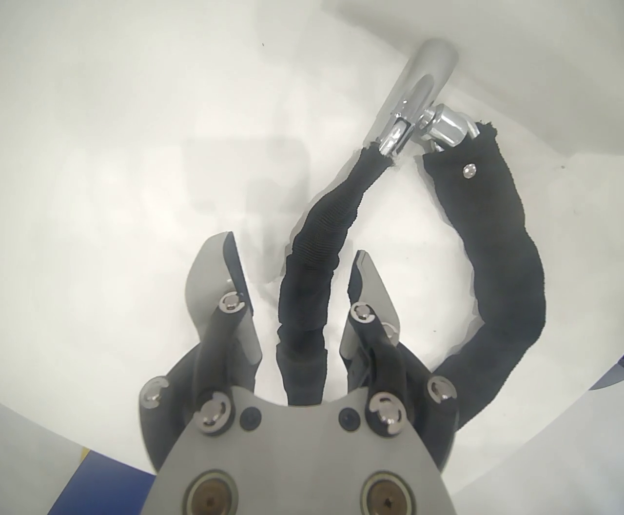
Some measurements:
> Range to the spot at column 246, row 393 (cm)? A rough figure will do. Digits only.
7
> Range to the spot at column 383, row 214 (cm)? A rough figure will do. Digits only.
14
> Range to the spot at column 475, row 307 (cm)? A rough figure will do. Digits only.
16
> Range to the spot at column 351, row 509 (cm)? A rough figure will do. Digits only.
4
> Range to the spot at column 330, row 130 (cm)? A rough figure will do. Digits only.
12
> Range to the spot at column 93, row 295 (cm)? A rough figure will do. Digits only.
16
